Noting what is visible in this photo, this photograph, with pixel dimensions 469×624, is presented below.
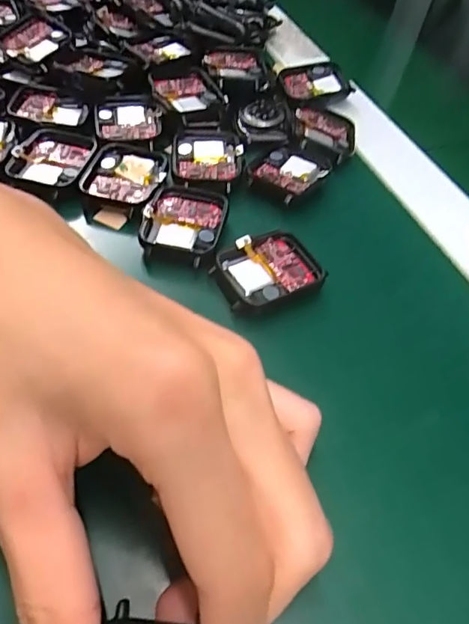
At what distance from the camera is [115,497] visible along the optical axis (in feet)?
0.547

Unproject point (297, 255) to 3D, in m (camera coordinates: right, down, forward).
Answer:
(0.029, -0.026, 0.227)

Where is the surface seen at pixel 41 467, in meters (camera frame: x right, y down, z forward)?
(-0.048, 0.039, 0.122)

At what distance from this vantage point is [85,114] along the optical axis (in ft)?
0.919

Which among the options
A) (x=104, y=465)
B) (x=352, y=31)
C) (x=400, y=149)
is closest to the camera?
(x=104, y=465)

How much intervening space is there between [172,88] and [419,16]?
0.723 metres

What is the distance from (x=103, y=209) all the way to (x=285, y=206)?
0.296ft

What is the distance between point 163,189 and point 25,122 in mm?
93

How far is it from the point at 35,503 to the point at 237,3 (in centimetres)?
36.3

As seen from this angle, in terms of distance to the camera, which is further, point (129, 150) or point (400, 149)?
point (400, 149)

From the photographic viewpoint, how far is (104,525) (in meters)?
0.168

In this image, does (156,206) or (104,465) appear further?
(156,206)

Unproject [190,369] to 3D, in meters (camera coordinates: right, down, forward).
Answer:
(-0.010, 0.013, 0.113)

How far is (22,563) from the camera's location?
11.7 centimetres

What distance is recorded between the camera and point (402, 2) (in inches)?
32.02

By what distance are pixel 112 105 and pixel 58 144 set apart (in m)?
0.047

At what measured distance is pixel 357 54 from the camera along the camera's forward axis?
1.575 meters

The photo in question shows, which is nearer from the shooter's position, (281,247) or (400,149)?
(281,247)

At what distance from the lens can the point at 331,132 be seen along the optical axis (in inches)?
11.42

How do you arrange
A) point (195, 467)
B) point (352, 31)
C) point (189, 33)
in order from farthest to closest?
point (352, 31) → point (189, 33) → point (195, 467)

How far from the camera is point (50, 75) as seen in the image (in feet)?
0.944

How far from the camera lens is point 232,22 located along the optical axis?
1.047ft

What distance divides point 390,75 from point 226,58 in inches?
28.01
